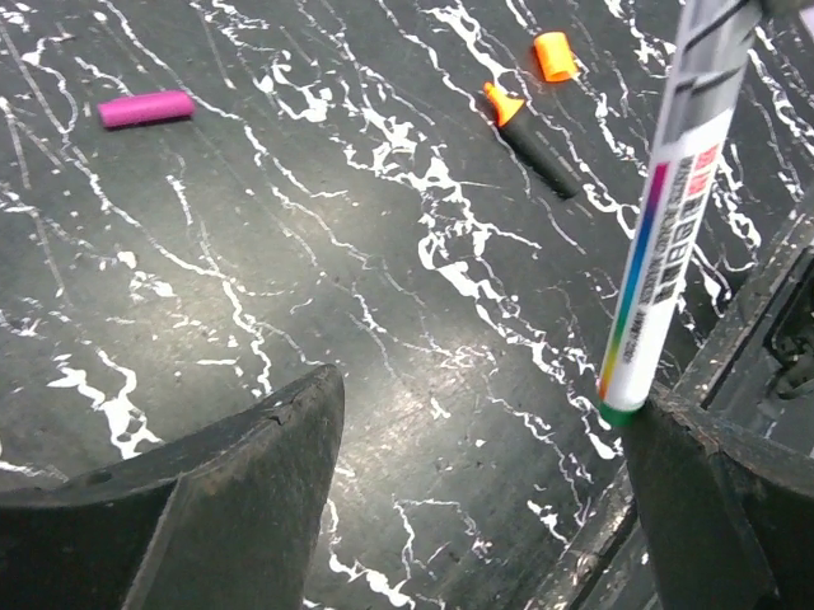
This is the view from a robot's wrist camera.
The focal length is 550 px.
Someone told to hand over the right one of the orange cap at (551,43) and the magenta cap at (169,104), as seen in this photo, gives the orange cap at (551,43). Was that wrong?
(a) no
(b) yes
a
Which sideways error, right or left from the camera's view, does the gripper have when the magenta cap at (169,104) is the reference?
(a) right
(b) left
a
